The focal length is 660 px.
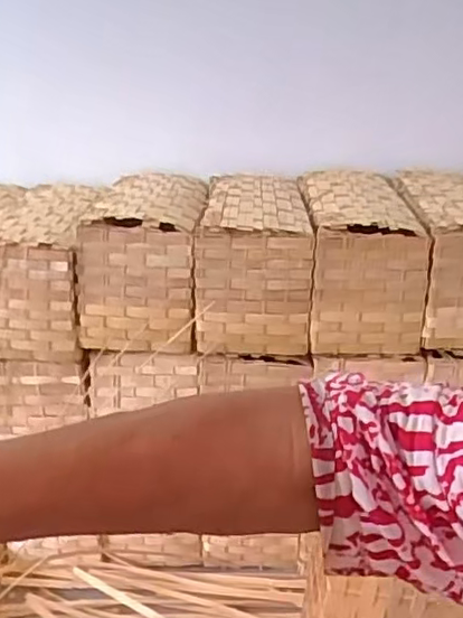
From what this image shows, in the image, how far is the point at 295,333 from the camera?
1.06 m

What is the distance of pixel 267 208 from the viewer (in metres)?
1.12

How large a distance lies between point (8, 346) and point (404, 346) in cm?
65.3

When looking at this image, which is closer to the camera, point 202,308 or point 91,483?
point 91,483

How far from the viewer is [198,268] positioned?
1051mm

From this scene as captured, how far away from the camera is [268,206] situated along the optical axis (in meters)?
1.13

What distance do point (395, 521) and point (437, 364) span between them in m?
0.81

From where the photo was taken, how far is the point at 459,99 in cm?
136.6

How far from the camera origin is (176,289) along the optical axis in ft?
3.49

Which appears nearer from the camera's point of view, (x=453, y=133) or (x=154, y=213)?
(x=154, y=213)

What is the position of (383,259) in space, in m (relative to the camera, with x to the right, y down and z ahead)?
(0.232, -0.075, 1.018)

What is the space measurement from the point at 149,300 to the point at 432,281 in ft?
1.46

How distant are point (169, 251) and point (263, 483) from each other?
772mm

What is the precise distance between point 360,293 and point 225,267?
0.21 m

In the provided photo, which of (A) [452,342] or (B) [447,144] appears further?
(B) [447,144]

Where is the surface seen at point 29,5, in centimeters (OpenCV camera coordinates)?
(-33.2, -49.8, 112.4)

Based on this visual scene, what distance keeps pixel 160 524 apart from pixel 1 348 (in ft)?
2.91

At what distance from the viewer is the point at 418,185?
1.25 metres

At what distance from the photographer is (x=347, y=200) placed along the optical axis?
117.1cm

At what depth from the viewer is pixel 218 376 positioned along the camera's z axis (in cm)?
112.1

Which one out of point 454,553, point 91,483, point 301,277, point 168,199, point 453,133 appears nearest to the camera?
point 91,483

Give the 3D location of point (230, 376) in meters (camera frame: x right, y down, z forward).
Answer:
(-0.001, 0.115, 1.116)

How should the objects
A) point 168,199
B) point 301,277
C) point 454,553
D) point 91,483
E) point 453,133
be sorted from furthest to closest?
point 453,133 → point 168,199 → point 301,277 → point 454,553 → point 91,483
